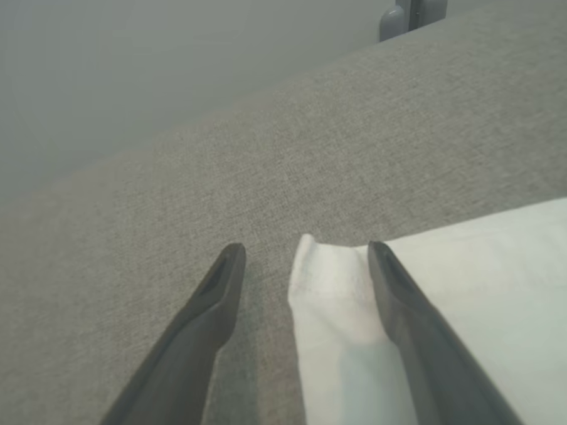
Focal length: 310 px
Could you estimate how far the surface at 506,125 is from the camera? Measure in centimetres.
~12.1 cm.
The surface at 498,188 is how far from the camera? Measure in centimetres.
~10.6 cm.
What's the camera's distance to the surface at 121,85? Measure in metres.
~0.383 m.
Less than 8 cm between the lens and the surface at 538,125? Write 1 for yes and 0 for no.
0
